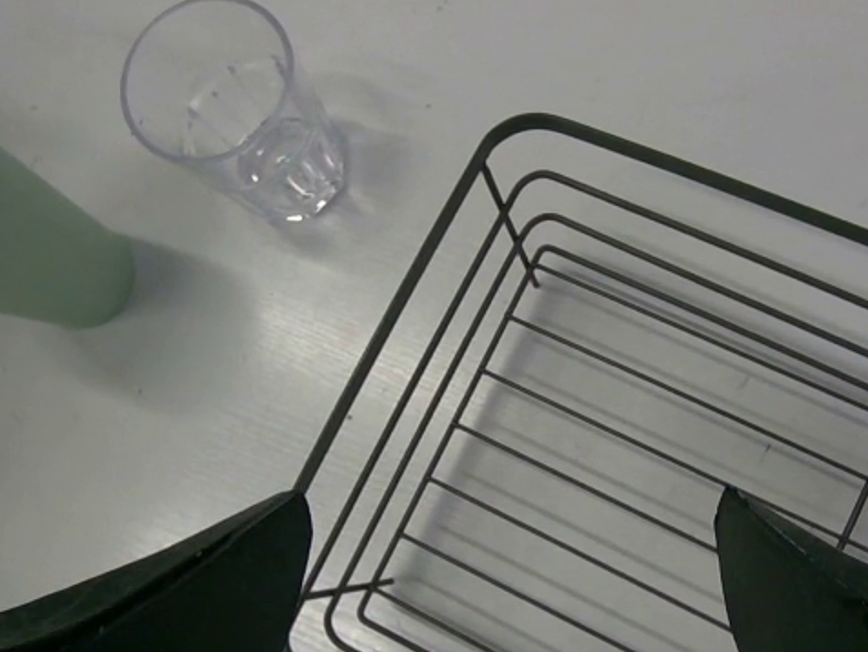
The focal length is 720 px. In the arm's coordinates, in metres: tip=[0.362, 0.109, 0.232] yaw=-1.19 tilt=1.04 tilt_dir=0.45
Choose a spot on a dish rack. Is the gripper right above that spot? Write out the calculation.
Dish rack: at (623, 334)
Going straight down, the gripper lands at: (579, 524)
Gap right in the image ≈ 0.025 m
Gap up in the image ≈ 0.099 m
Image right, in the arm's axes = (cos(yaw), sin(yaw)) = (cos(-1.19), sin(-1.19)) = (0.372, -0.928)
Image up, in the arm's axes = (-sin(yaw), cos(yaw)) = (0.928, 0.372)
Move = gap right × image right + gap up × image up = 0.025 × (0.372, -0.928) + 0.099 × (0.928, 0.372) = (0.101, 0.014) m
New position = tip + move = (0.362, 0.109) + (0.101, 0.014) = (0.463, 0.123) m
Length of the move = √(0.101² + 0.014²) = 0.102 m
Lined up (within 0.02 m)? 0.102 ≥ 0.02, so no
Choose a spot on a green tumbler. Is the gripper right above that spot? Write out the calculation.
Green tumbler: at (24, 252)
Going straight down, the gripper lands at: (579, 524)
Gap right in the image ≈ -0.251 m
Gap up in the image ≈ 0.124 m
Image right, in the arm's axes = (cos(yaw), sin(yaw)) = (cos(-1.19), sin(-1.19)) = (0.372, -0.928)
Image up, in the arm's axes = (-sin(yaw), cos(yaw)) = (0.928, 0.372)
Move = gap right × image right + gap up × image up = -0.251 × (0.372, -0.928) + 0.124 × (0.928, 0.372) = (0.022, 0.279) m
New position = tip + move = (0.362, 0.109) + (0.022, 0.279) = (0.384, 0.388) m
Length of the move = √(0.022² + 0.279²) = 0.280 m
Lined up (within 0.02 m)? 0.280 ≥ 0.02, so no
